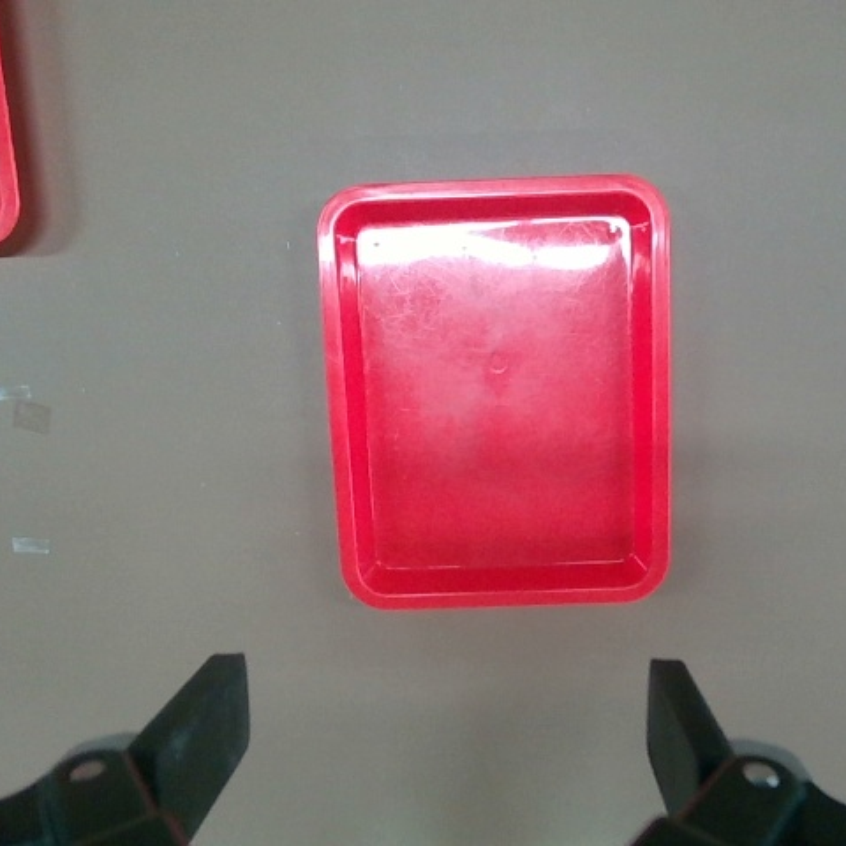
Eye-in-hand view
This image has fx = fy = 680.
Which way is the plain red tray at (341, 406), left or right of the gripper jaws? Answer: left
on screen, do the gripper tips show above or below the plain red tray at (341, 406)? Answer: below
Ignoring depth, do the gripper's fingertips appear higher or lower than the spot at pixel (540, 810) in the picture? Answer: higher
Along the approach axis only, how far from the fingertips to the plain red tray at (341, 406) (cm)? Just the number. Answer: 37.5
